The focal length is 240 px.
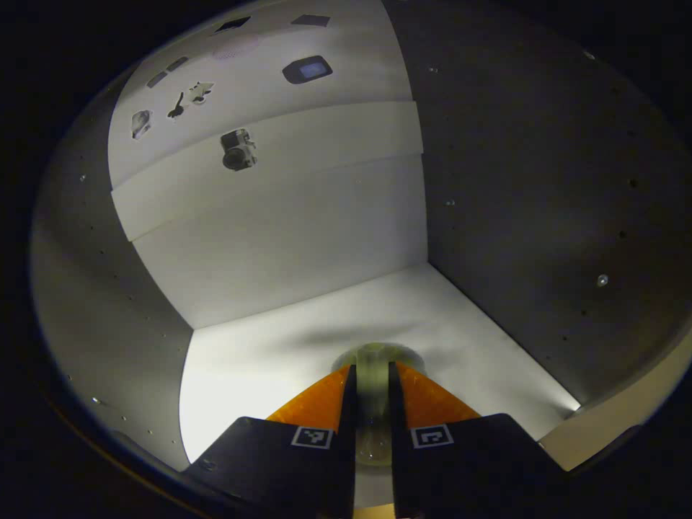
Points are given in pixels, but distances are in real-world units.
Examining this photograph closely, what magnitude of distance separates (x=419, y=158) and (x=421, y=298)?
182 millimetres

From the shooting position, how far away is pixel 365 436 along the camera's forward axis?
0.077 m

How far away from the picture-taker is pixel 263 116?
0.565ft

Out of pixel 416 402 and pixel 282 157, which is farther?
pixel 282 157

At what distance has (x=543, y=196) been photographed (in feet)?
0.311

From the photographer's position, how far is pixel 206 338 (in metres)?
0.254

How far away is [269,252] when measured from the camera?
0.245 meters

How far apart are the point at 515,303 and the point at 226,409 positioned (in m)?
0.286

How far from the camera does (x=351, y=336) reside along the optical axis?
0.722 feet

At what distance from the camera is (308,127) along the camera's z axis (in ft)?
0.618

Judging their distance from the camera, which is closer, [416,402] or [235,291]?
[416,402]

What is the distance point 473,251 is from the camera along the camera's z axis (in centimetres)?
19.1

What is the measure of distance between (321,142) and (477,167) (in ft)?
0.479

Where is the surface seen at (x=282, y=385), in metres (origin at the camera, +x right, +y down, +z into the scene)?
(-0.062, 0.130, 0.178)

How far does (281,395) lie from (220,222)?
200 millimetres

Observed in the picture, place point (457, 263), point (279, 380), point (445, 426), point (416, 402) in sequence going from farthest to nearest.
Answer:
1. point (457, 263)
2. point (279, 380)
3. point (416, 402)
4. point (445, 426)

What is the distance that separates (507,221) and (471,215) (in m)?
0.043

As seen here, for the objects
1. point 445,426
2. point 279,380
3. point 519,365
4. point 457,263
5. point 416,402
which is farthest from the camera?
point 457,263

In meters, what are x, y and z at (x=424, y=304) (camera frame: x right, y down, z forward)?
(0.085, 0.056, 0.236)

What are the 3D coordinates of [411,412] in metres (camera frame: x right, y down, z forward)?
(0.026, 0.076, 0.076)

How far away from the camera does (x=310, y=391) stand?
0.340 ft

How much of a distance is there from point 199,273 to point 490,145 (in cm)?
31.7

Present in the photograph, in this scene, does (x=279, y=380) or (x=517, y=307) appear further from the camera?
(x=279, y=380)
